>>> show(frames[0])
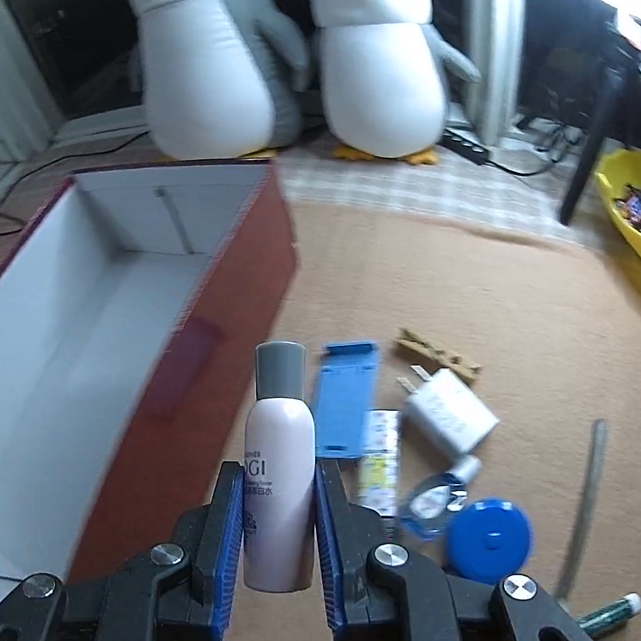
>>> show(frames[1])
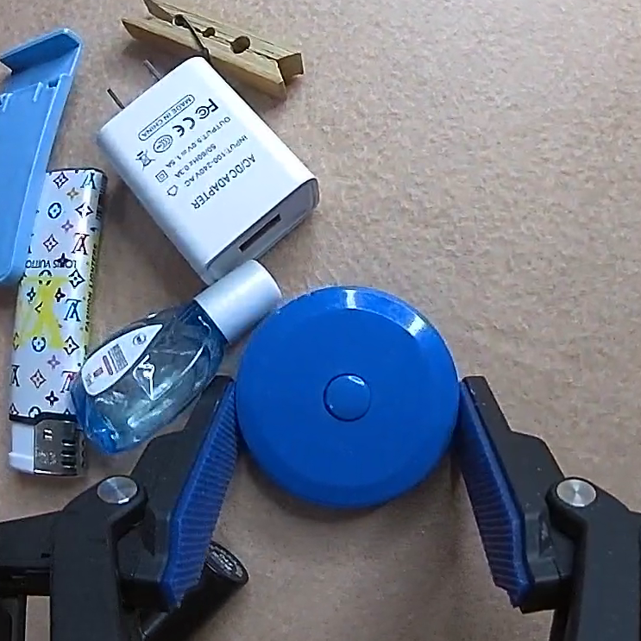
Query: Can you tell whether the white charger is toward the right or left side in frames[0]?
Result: right
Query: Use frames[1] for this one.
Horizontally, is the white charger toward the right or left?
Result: left
